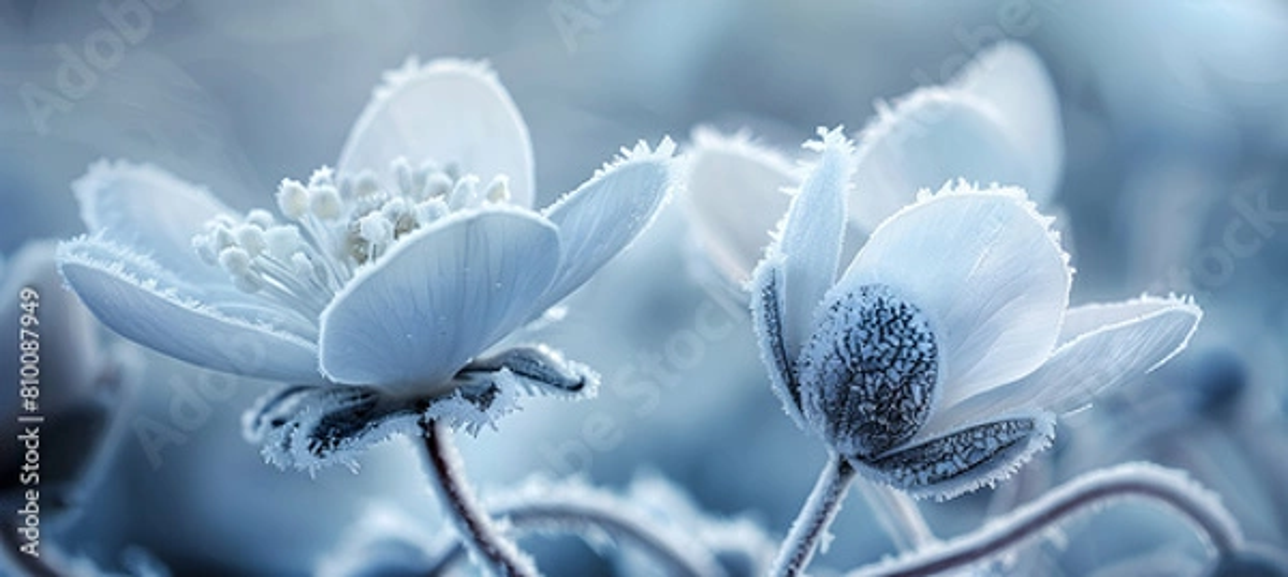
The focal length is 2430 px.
[request] Say which is physically larger, the white petal at <1089, 361> or the white flower at <366, 258>.
[reply] the white flower
[request] How long do you think the flower center at <335, 230> is?
[reply] approx. 2.3 cm
[request] What's the range from the camera to the flower center at <335, 230>?
[reply] approx. 18.5 cm
